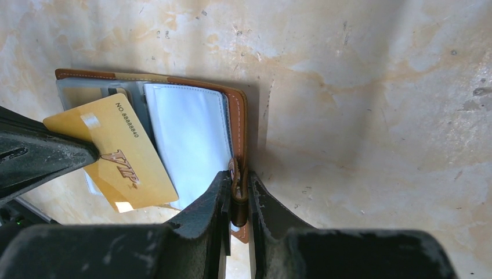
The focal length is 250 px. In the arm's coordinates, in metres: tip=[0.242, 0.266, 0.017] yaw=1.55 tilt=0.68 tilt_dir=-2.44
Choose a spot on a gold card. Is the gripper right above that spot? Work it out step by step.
Gold card: at (129, 175)
Where the gripper would land: (243, 171)
Error right in the picture ≈ -0.081 m
Error up in the picture ≈ -0.015 m
Picture right, in the arm's axes = (cos(yaw), sin(yaw)) = (cos(1.55), sin(1.55)) = (0.021, 1.000)
Picture up, in the arm's axes = (-sin(yaw), cos(yaw)) = (-1.000, 0.021)
Move = error right × picture right + error up × picture up = -0.081 × (0.021, 1.000) + (-0.015) × (-1.000, 0.021) = (0.013, -0.081) m
Goal = tip + move = (0.242, 0.266) + (0.013, -0.081) = (0.255, 0.185) m
Length of the move = √(0.013² + (-0.081)²) = 0.082 m
Lined up (within 0.02 m)? 0.082 ≥ 0.02, so no
